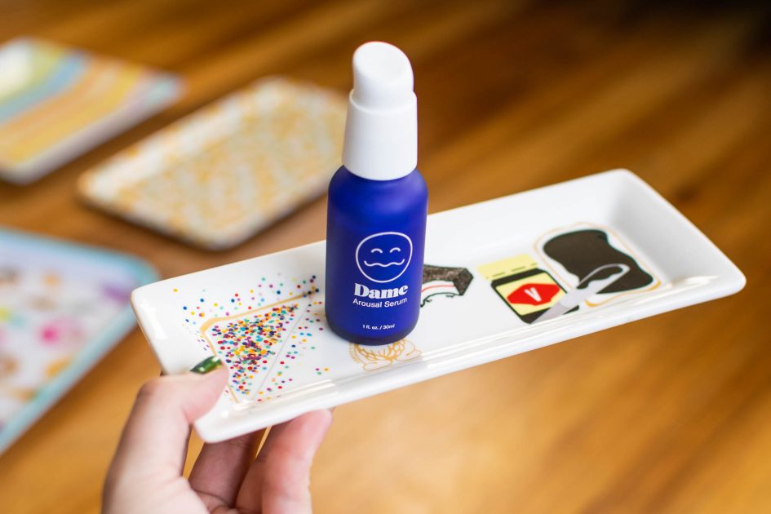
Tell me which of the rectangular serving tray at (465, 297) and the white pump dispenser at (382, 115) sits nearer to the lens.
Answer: It looks like the white pump dispenser is nearer.
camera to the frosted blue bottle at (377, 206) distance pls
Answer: It's roughly 40.7cm from the lens.
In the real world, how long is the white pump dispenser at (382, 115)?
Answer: About 4.3cm.
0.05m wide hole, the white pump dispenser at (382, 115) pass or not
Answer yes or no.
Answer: Yes
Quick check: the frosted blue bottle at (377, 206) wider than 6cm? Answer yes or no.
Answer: No
